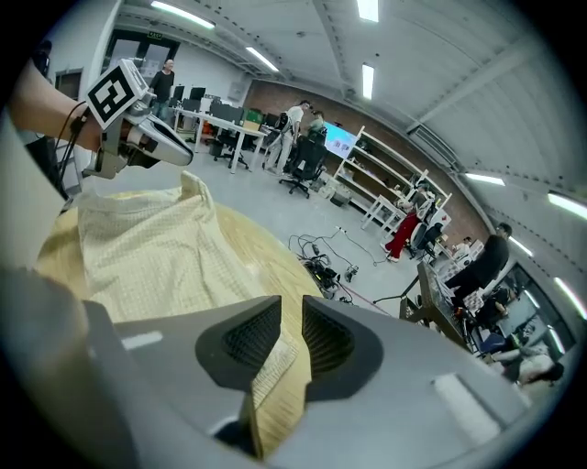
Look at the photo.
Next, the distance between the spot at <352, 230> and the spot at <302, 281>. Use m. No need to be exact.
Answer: Roughly 2.48 m in a straight line.
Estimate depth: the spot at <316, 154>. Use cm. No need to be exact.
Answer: It's 211 cm away.
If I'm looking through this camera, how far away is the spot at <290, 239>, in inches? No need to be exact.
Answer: The depth is 60 in.
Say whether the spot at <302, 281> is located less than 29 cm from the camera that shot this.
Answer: yes
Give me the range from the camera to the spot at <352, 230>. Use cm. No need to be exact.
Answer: The spot at <352, 230> sits about 247 cm away.
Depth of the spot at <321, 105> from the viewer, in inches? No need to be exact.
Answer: The spot at <321, 105> sits about 131 in away.
